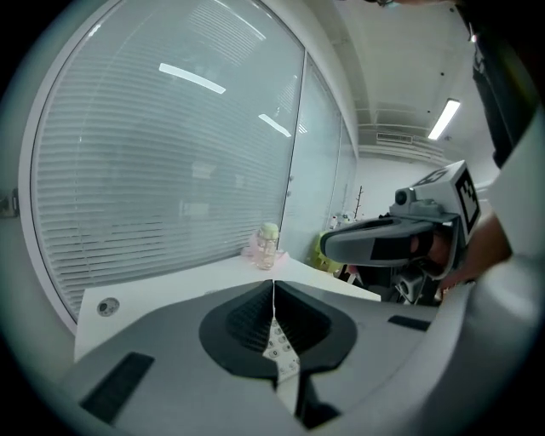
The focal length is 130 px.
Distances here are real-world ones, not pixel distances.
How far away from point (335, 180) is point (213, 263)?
1.717 metres

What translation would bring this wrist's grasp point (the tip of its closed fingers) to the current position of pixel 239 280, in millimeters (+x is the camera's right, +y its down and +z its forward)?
(-126, 168, 308)

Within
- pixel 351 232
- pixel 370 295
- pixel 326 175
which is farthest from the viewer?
pixel 326 175

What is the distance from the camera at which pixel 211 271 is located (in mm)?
434

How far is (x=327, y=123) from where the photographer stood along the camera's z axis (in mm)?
1084

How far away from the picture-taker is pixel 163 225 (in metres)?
0.347

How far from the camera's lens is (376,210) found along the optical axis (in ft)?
9.097

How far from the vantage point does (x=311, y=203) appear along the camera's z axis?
1136mm

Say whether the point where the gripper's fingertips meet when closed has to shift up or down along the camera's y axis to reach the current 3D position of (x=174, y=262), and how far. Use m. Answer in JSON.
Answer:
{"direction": "down", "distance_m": 0.113}

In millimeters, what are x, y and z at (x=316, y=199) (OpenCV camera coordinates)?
(419, -176, 1206)

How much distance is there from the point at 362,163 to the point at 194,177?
3885mm

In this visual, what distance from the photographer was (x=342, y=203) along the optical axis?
2279mm

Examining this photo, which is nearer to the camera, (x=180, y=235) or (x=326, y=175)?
(x=180, y=235)

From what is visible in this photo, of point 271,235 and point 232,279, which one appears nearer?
point 232,279

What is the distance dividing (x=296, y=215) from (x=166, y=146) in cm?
86.8

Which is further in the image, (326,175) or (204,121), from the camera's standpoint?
(326,175)

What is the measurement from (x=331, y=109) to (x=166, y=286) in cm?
193.3

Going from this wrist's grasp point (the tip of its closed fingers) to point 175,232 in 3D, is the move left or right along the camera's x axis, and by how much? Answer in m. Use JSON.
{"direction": "left", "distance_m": 0.347}

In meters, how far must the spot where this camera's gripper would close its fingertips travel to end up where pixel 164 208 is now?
0.436

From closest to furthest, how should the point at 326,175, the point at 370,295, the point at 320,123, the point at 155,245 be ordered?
the point at 155,245 → the point at 370,295 → the point at 320,123 → the point at 326,175

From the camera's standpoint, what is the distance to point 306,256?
1.353m

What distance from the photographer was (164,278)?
0.327 meters

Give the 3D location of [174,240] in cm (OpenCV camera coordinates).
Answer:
(-34.7, 8.1, 38.7)

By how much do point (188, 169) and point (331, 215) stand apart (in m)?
1.828

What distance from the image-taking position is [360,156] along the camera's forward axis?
2.899 meters

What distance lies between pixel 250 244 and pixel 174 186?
0.341 metres

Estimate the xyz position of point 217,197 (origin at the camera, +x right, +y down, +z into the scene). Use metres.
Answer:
(-0.220, -0.082, 0.483)
